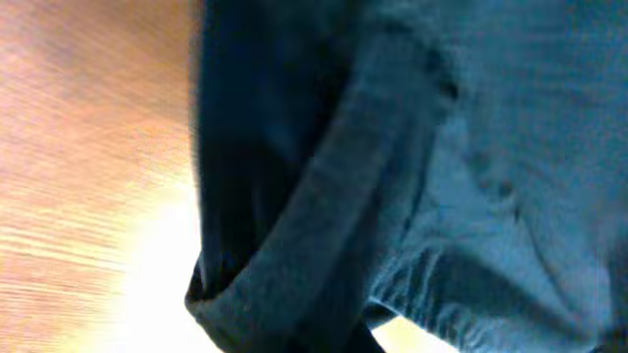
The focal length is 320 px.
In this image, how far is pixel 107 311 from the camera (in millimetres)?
117

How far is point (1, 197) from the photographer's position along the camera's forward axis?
0.085 metres

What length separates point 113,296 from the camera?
0.375 feet

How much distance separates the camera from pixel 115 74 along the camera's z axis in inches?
3.22
